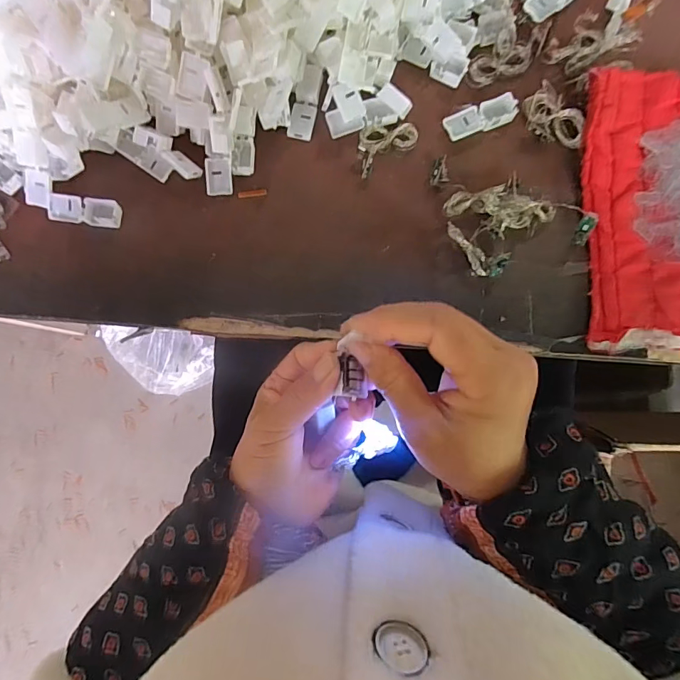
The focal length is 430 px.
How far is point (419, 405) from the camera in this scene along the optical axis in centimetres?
22.3

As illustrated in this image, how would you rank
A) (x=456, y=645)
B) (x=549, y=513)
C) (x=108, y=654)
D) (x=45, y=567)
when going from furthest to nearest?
1. (x=45, y=567)
2. (x=108, y=654)
3. (x=549, y=513)
4. (x=456, y=645)

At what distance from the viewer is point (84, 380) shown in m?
1.029

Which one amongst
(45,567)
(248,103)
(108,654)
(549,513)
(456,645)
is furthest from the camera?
(45,567)

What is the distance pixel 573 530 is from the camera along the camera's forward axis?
0.232 meters

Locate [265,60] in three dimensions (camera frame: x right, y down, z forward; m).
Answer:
(-0.050, -0.188, 0.291)

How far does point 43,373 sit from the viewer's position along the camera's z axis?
1032 mm

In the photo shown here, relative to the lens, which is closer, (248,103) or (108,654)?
(108,654)

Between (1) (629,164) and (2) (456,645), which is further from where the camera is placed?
(1) (629,164)

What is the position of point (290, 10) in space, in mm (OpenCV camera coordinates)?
(-33, -220, 290)

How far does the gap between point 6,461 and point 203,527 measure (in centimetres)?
105.2

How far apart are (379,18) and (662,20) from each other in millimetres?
248

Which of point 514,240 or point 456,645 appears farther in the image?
point 514,240

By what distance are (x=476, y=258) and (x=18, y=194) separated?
0.362 m

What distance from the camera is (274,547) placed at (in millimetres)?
252

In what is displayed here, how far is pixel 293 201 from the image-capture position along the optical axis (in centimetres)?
34.5

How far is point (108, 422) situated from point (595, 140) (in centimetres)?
108.3

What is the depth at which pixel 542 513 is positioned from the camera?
230mm

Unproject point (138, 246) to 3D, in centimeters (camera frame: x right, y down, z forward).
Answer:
(-15.9, -7.4, 33.6)

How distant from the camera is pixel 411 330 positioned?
20.9 cm

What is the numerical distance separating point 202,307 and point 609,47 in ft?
1.211

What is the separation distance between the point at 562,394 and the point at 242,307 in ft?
1.165

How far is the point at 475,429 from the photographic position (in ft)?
0.716
